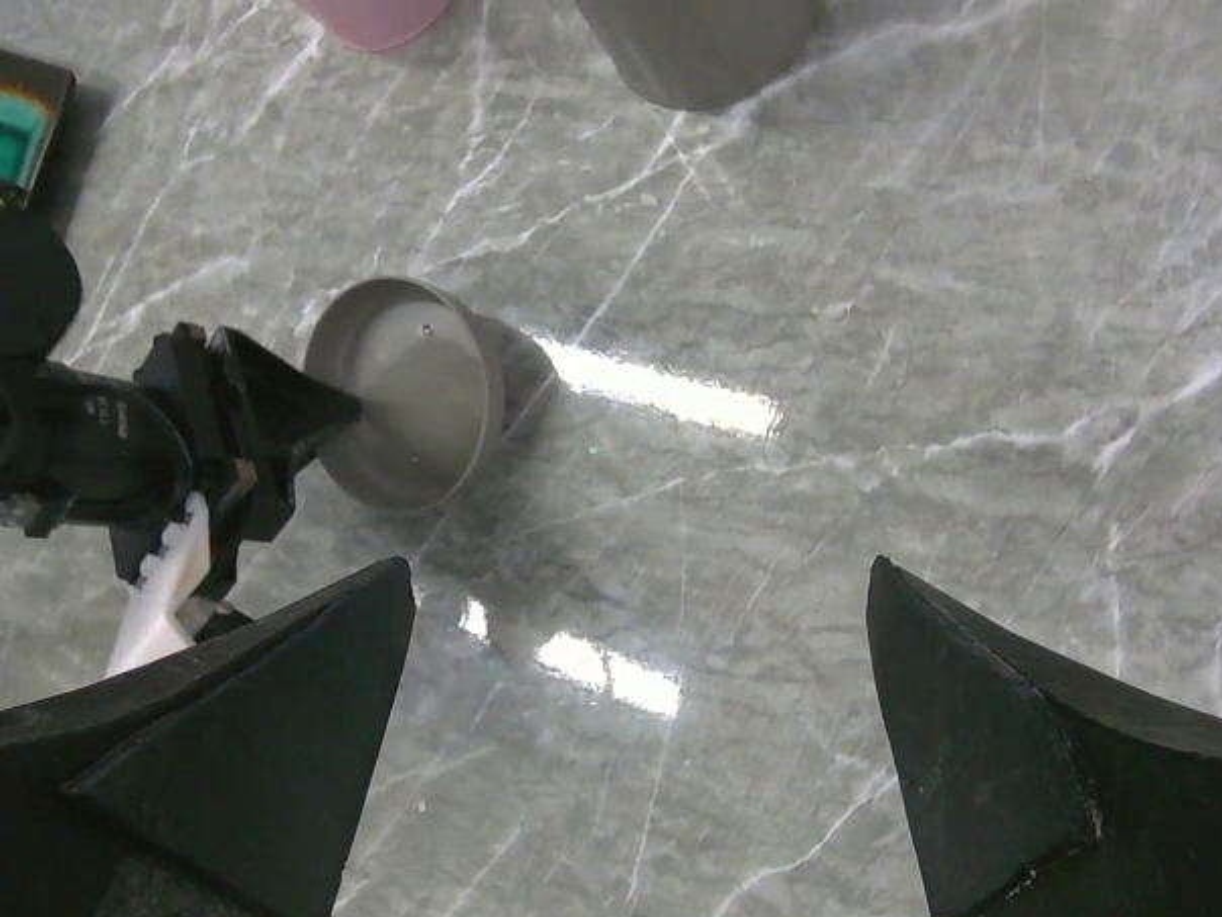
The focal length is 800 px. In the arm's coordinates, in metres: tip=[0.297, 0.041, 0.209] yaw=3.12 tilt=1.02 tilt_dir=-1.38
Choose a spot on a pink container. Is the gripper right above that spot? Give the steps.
Pink container: pixel (361, 29)
Spot straight below the gripper: (812, 571)
Offset right in the image ≈ -0.229 m
Offset up in the image ≈ 0.287 m
Image right, in the arm's axes = (cos(yaw), sin(yaw)) = (cos(3.12), sin(3.12)) = (-1.000, 0.022)
Image up, in the arm's axes = (-sin(yaw), cos(yaw)) = (-0.022, -1.000)
Move = offset right · image right + offset up · image up = -0.229 · (-1.000, 0.022) + 0.287 · (-0.022, -1.000) = (0.223, -0.292) m
Target = tip + move = (0.297, 0.041) + (0.223, -0.292) = (0.520, -0.251) m
Distance to move = √(0.223² + (-0.292)²) = 0.367 m
Lined up (within 0.02 m)? 0.367 ≥ 0.02, so no
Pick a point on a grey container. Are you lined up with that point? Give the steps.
Grey container: pixel (694, 55)
Spot straight below the gripper: (812, 571)
Offset right in the image ≈ -0.037 m
Offset up in the image ≈ 0.215 m
Image right, in the arm's axes = (cos(yaw), sin(yaw)) = (cos(3.12), sin(3.12)) = (-1.000, 0.022)
Image up, in the arm's axes = (-sin(yaw), cos(yaw)) = (-0.022, -1.000)
Move = offset right · image right + offset up · image up = -0.037 · (-1.000, 0.022) + 0.215 · (-0.022, -1.000) = (0.032, -0.216) m
Target = tip + move = (0.297, 0.041) + (0.032, -0.216) = (0.329, -0.175) m
Distance to move = √(0.032² + (-0.216)²) = 0.218 m
Lined up (within 0.02 m)? 0.218 ≥ 0.02, so no
